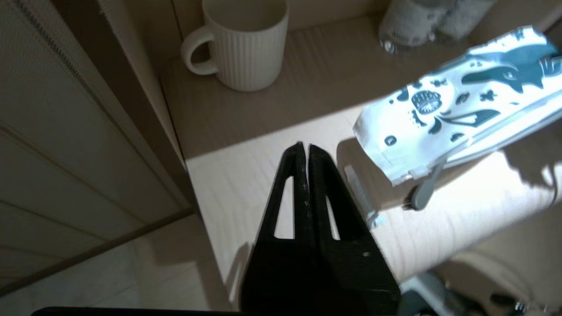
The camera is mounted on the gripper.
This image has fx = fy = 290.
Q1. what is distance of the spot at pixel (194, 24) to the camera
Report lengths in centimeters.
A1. 33.8 centimeters

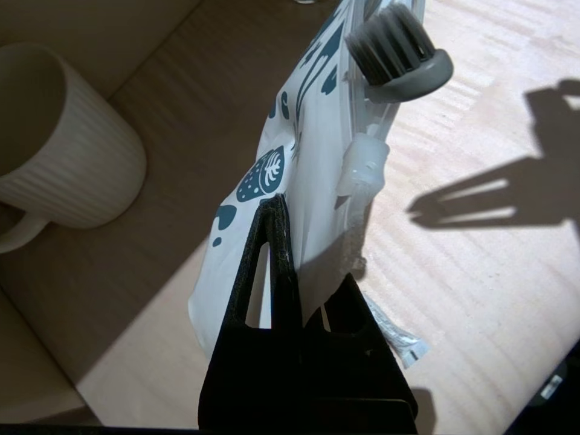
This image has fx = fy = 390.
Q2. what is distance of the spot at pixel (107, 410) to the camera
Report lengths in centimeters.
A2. 23.7 centimeters

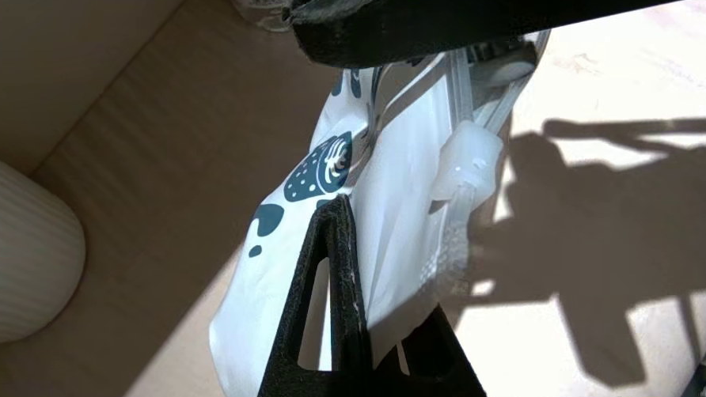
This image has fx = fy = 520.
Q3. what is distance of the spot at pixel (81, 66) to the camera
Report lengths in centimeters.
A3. 30.3 centimeters

